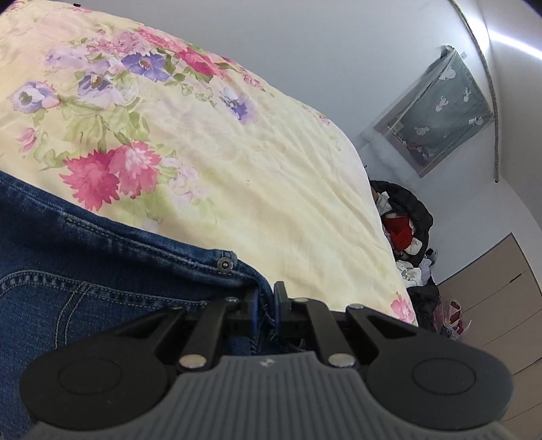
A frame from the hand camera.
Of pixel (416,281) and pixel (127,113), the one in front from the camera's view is pixel (127,113).
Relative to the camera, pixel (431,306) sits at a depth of 52 inches.
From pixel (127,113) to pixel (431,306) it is 68 inches.
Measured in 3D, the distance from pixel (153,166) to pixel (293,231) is 7 inches.
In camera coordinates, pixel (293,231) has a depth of 11 inches.
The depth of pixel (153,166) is 9 inches.
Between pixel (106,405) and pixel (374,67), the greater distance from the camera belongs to pixel (374,67).
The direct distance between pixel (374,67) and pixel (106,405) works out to 76 inches.
